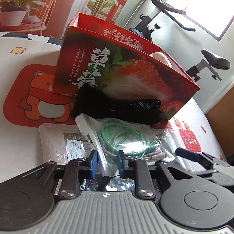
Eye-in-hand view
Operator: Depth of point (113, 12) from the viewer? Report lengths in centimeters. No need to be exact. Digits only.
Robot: 75
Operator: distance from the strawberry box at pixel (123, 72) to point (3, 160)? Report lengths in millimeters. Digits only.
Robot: 228
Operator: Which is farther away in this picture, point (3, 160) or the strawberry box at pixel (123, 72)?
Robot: strawberry box at pixel (123, 72)
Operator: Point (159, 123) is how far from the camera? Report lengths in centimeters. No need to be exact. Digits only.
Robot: 33
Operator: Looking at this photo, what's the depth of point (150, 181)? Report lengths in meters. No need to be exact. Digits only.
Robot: 0.07
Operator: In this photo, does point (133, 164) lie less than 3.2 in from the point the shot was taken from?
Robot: no
